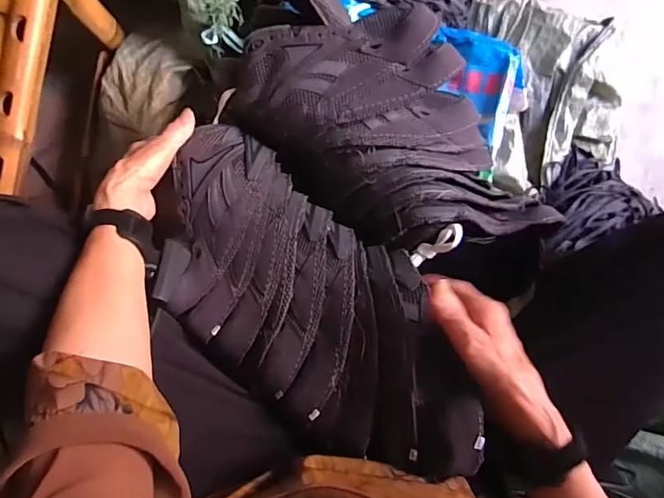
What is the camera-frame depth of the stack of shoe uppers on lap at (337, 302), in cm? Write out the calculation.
Edges: (176, 203), (482, 443)
Real size across the line of sight ≈ 36.6 cm
Apparent size = √((482 − 176)² + (443 − 203)²) = 389 px
Focal length ≈ 460 px
Depth = focal length × real size / apparent size = 460 × 36.6 / 389 = 43.3 cm
